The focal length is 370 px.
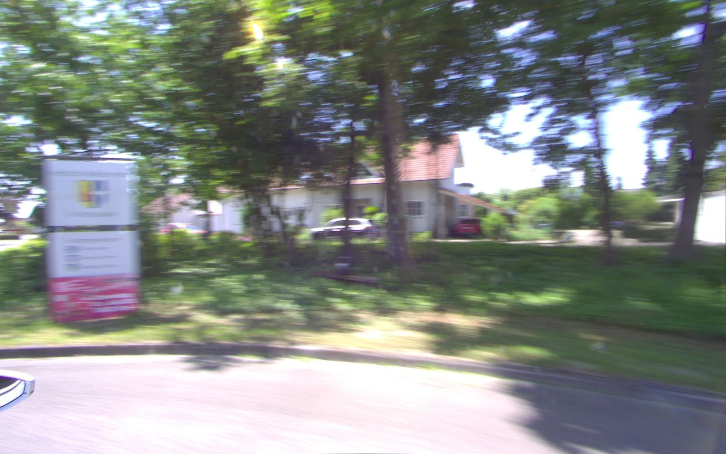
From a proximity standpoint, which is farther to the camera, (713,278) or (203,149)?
(203,149)

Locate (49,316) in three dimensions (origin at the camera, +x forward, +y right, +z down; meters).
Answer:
(5.88, -4.97, 1.26)

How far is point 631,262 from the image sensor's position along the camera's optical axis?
931 centimetres

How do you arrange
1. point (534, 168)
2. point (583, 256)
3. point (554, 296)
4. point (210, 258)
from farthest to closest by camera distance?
point (210, 258), point (534, 168), point (583, 256), point (554, 296)

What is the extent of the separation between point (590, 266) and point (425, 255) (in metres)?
4.34

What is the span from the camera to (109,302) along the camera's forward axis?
20.4 feet

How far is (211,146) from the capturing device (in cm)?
1090

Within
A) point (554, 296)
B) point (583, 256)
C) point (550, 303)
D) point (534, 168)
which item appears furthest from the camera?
point (534, 168)

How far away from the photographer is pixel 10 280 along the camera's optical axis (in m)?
8.75

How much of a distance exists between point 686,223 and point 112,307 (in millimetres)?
11064

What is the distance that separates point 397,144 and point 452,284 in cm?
260

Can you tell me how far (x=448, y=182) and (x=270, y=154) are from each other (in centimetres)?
2199

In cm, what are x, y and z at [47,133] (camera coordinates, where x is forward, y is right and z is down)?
(1454, -1239, -378)

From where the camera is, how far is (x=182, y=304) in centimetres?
681

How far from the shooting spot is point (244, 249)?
54.8ft

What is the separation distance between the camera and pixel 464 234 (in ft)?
86.9

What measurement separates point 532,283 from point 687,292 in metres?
2.30

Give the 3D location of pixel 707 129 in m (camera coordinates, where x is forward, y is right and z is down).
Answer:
(7.70, 7.14, -2.09)

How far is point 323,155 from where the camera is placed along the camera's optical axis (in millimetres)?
9207

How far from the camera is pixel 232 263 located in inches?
496

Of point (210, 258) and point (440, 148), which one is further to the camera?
point (210, 258)

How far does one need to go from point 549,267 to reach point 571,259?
2235 millimetres
